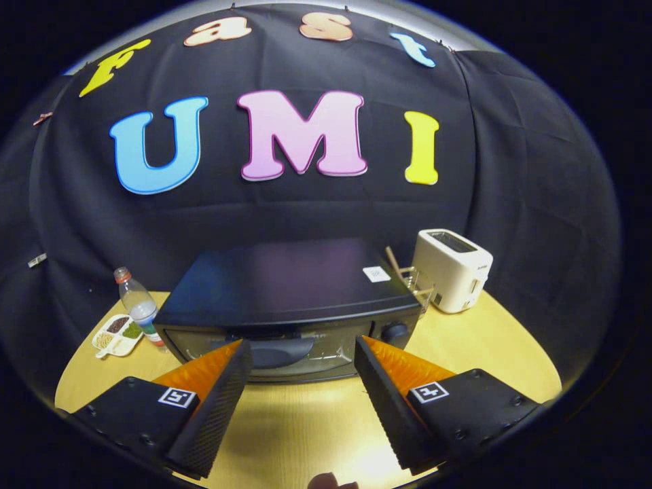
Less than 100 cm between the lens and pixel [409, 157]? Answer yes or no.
yes

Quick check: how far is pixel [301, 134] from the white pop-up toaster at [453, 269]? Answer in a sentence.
My estimate is 60.6 cm.

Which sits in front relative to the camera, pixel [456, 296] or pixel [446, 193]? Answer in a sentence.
That would be pixel [456, 296].

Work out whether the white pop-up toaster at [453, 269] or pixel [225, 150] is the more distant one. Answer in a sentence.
I'd go with pixel [225, 150].

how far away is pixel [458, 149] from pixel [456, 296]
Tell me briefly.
About 82.4 cm apart.

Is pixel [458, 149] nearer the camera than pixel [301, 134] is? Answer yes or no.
no

